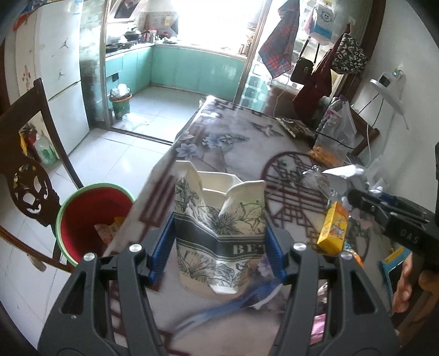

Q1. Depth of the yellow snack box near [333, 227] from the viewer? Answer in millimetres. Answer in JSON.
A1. {"answer_mm": 301}

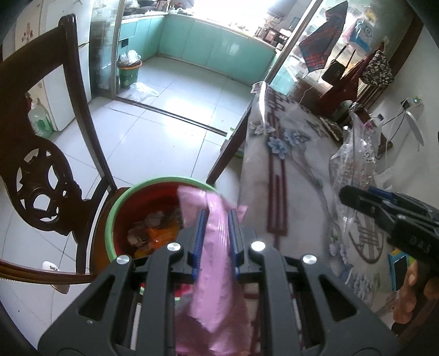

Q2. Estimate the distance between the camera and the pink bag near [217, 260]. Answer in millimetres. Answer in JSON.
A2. {"answer_mm": 93}

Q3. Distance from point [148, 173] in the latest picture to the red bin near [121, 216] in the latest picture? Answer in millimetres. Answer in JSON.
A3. {"answer_mm": 810}

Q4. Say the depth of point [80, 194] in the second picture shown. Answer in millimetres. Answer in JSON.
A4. {"answer_mm": 307}

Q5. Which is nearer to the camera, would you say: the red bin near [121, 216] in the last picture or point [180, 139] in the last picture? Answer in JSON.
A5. {"answer": "red bin near [121, 216] in the last picture"}

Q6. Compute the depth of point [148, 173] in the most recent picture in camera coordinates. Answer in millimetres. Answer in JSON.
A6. {"answer_mm": 1024}

